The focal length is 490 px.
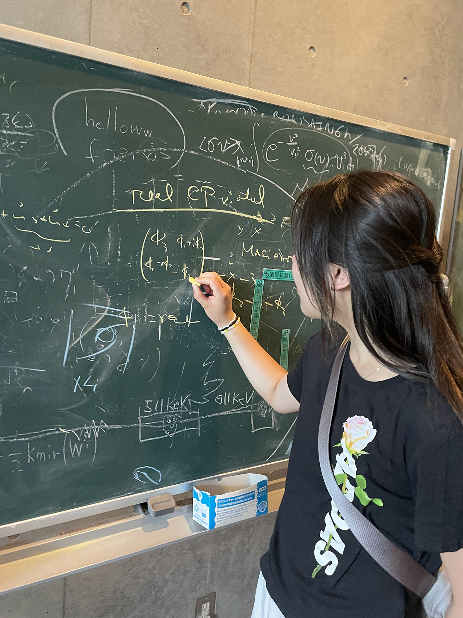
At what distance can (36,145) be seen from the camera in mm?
1207

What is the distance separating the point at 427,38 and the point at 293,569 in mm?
2146

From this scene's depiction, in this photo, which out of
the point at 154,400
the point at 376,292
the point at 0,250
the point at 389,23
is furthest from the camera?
the point at 389,23

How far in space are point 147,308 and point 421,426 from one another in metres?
0.82

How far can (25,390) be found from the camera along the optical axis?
1.29m

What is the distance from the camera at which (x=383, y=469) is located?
3.30ft

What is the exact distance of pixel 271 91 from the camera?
1.73 m

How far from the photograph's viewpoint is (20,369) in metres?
1.28

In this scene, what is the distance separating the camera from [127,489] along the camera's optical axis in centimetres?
150

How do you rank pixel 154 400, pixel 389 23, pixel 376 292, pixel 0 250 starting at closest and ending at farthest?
pixel 376 292
pixel 0 250
pixel 154 400
pixel 389 23

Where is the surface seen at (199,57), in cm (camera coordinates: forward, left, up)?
(156, 10, 81)

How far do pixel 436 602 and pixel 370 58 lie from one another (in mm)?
1865

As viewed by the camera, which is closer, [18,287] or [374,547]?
[374,547]

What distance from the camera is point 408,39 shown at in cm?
204

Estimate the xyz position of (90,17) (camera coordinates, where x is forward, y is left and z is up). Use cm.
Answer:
(137, 41, 83)

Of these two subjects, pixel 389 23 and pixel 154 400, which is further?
pixel 389 23

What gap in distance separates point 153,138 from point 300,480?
100cm

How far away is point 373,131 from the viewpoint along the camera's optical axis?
6.10 ft

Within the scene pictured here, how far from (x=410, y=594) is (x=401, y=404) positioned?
1.40ft

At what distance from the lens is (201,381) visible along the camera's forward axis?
1594 millimetres

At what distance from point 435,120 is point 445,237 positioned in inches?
21.1

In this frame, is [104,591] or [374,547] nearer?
[374,547]

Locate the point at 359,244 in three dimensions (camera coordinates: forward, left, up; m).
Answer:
(0.95, -0.25, 0.13)
